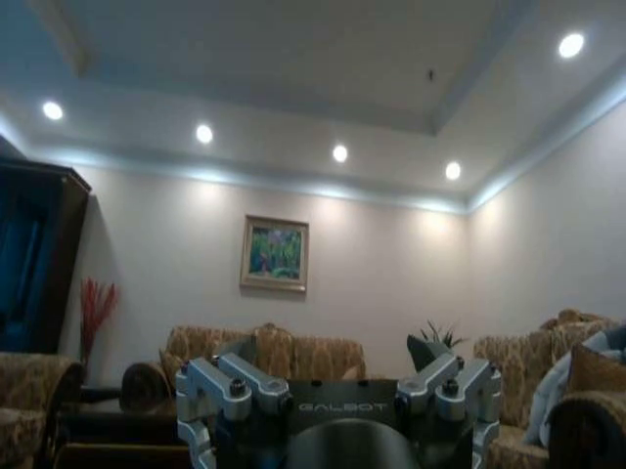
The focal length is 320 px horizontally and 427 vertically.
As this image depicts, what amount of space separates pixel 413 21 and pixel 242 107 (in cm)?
168.8

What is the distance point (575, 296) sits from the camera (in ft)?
8.82

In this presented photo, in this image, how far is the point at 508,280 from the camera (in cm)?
351.5

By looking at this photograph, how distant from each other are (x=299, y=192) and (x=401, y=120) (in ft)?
4.75

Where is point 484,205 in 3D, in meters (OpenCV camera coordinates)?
(2.180, -0.323, 4.091)

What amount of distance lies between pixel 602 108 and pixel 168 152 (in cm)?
442.1

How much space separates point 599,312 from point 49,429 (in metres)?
3.89

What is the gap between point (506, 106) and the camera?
2993 mm

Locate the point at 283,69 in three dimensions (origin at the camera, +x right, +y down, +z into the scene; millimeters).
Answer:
(-304, -1168, 2916)

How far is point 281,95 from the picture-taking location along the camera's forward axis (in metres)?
3.17

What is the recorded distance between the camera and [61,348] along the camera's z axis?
319.2cm

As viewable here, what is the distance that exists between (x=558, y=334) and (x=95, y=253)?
436.5 centimetres

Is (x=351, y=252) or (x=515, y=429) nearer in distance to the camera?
(x=515, y=429)

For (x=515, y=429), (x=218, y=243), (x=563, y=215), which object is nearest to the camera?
(x=515, y=429)

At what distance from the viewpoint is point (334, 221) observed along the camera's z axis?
4105 mm

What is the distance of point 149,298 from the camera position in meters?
3.55

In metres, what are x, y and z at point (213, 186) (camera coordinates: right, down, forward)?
(-1.284, -0.497, 3.972)

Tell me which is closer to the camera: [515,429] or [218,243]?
[515,429]

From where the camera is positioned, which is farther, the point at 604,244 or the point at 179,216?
the point at 179,216

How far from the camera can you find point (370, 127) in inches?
131.20

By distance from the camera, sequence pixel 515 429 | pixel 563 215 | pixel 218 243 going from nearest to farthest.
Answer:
pixel 515 429 → pixel 563 215 → pixel 218 243

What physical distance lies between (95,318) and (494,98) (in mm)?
4272

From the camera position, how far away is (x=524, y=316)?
3.21m
